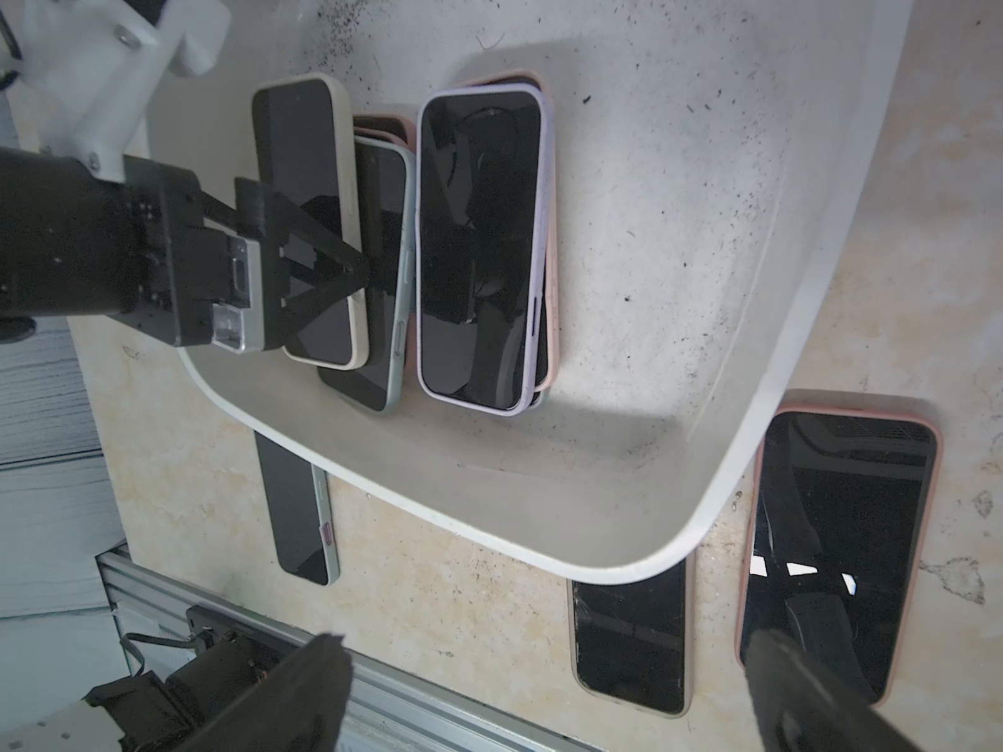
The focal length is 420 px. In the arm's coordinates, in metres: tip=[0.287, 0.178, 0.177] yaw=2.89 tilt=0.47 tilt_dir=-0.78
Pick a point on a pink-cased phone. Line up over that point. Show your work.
Pink-cased phone: at (916, 552)
Where the gripper would land: (667, 428)
Error right in the picture ≈ 0.117 m
Error up in the picture ≈ -0.039 m
Picture right, in the arm's axes = (cos(yaw), sin(yaw)) = (cos(2.89), sin(2.89)) = (-0.969, 0.249)
Picture up, in the arm's axes = (-sin(yaw), cos(yaw)) = (-0.249, -0.969)
Move = error right × picture right + error up × picture up = 0.117 × (-0.969, 0.249) + (-0.039) × (-0.249, -0.969) = (-0.104, 0.067) m
Target = tip + move = (0.287, 0.178) + (-0.104, 0.067) = (0.183, 0.245) m
Distance to move = √((-0.104)² + 0.067²) = 0.124 m
Lined up already (within 0.02 m)? 0.124 ≥ 0.02, so no
